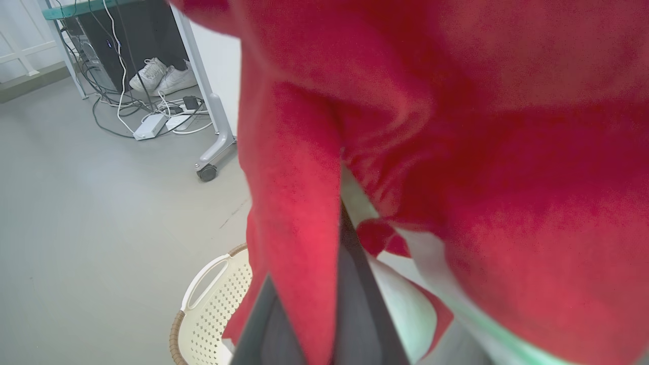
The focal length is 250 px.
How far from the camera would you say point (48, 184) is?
0.922 metres

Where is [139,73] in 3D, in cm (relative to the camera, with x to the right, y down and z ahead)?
(-104.4, -61.8, 138.2)

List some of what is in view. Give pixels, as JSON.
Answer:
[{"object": "red strip", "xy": [298, 203]}]

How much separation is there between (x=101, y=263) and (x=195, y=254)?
0.260m

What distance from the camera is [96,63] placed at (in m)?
1.342

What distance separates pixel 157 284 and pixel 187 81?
4.608ft

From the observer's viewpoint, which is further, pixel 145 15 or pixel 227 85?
pixel 145 15

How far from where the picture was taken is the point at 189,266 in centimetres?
63.7

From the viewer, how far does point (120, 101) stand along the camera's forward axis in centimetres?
141.3

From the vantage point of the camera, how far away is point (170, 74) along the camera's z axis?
5.019 feet

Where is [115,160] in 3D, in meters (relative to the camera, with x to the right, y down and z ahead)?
(-0.868, -0.088, 1.019)

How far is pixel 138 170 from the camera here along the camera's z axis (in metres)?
0.956

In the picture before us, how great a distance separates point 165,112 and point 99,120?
0.399 meters

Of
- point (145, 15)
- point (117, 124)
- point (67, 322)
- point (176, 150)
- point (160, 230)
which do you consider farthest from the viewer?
point (145, 15)

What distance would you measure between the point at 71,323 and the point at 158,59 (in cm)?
152.6

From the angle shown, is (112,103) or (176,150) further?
(112,103)

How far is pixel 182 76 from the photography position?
1563 mm

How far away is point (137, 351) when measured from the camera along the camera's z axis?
49.0cm
